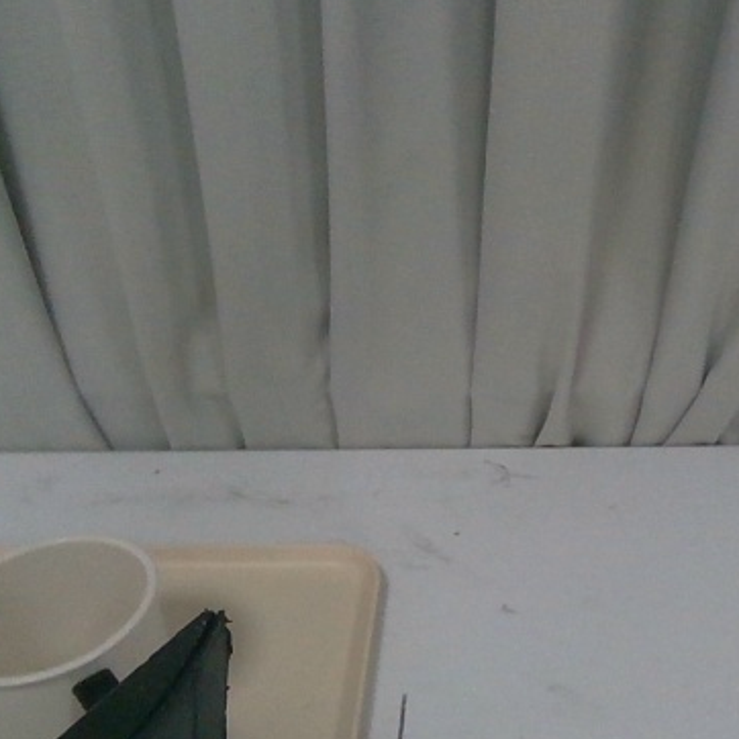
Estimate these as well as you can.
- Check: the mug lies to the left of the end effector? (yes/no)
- yes
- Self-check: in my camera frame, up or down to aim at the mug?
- down
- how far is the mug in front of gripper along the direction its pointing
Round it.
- 22 centimetres
